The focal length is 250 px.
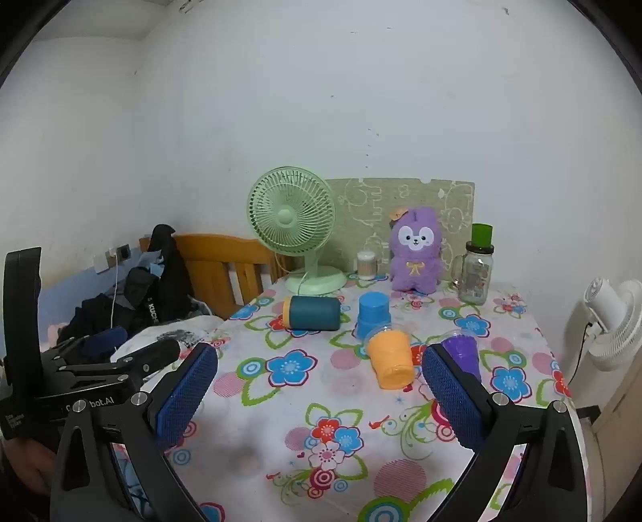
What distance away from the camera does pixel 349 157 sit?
643 millimetres

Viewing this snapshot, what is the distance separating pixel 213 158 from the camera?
803 mm

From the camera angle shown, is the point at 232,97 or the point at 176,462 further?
the point at 232,97

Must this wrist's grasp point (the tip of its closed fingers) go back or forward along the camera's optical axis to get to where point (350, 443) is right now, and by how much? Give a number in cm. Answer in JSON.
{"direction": "forward", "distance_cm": 12.1}

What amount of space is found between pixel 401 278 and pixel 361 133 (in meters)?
0.412

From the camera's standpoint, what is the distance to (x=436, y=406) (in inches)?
11.05

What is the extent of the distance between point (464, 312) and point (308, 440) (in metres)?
0.429

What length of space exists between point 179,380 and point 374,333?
0.350 metres

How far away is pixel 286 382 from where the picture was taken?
14.29 inches

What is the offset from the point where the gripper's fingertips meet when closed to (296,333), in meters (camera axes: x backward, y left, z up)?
(-0.361, 0.047, -0.081)

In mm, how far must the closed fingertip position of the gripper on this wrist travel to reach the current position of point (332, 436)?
214

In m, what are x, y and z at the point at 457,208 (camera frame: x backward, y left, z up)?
(-0.581, -0.377, 0.181)

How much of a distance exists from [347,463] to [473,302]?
470 mm

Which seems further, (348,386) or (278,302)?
(278,302)

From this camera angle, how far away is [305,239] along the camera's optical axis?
1.869 ft

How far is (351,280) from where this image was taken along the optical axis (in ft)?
2.370

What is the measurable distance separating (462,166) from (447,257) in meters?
0.262

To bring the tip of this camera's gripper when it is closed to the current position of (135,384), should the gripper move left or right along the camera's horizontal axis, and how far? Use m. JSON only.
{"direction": "left", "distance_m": 0.104}

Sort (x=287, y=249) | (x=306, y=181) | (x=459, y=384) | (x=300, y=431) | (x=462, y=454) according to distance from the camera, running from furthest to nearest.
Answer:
(x=287, y=249) → (x=306, y=181) → (x=300, y=431) → (x=462, y=454) → (x=459, y=384)

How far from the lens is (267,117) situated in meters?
0.673

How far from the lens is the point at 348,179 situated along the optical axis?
67.3 centimetres

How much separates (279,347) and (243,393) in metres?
0.126

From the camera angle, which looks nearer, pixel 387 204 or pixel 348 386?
pixel 348 386

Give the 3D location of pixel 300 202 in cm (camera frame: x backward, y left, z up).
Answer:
(-53.0, 4.1, 15.9)

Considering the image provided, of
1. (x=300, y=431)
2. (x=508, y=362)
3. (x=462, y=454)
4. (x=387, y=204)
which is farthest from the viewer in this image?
(x=387, y=204)

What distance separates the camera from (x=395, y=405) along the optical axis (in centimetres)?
29.7

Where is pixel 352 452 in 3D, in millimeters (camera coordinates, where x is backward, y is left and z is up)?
(-237, -39, -211)
